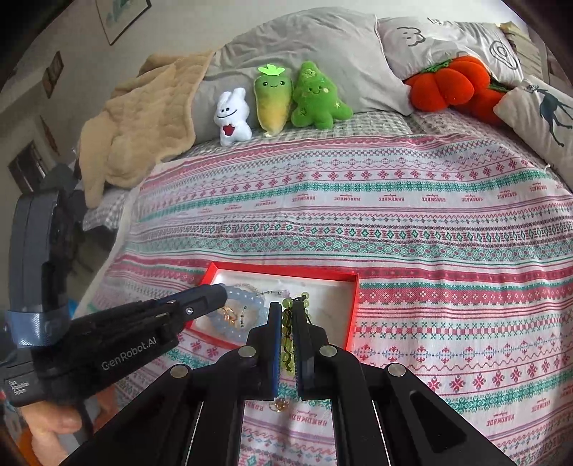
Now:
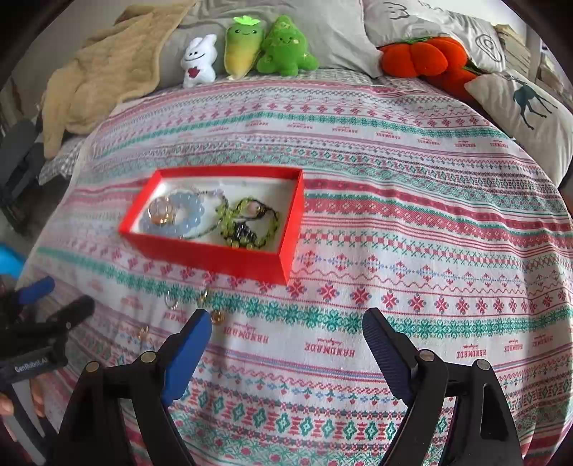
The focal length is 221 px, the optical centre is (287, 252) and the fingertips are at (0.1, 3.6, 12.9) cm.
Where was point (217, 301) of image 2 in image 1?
[282, 391]
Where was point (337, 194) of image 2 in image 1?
[389, 282]
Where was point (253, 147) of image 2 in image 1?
[303, 229]
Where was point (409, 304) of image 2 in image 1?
[450, 386]
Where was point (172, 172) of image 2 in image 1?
[229, 265]
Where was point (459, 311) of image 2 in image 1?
[494, 384]
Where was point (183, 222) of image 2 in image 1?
[251, 324]
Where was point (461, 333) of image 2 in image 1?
[493, 404]
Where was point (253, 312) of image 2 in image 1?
[314, 401]
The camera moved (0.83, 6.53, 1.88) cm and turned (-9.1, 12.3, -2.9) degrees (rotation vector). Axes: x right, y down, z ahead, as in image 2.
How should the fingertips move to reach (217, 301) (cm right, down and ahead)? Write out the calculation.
Match in image 1: (282, 391)
Lens distortion: too large to triangulate
Depth by eye ≈ 19.3 cm
Right of the camera ≈ -6.4 cm
Down from the camera ≈ 4.6 cm
From the fingertips = (right, down, depth) - fingertips = (-6.4, 4.6, 19.3) - (0.1, 3.6, 12.9) = (-6.5, 1.0, 6.4) cm
Between the fingers? no
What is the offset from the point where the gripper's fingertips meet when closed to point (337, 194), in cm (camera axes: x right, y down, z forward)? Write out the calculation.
Match in image 1: (389, 282)
Lens distortion: too large to triangulate
Depth by eye ≈ 23.7 cm
Right of the camera ≈ 5.6 cm
Down from the camera ≈ -6.5 cm
From the fingertips = (right, down, depth) - fingertips = (5.6, -6.5, 23.7) - (0.1, 3.6, 12.9) = (5.5, -10.1, 10.8) cm
Between the fingers? no
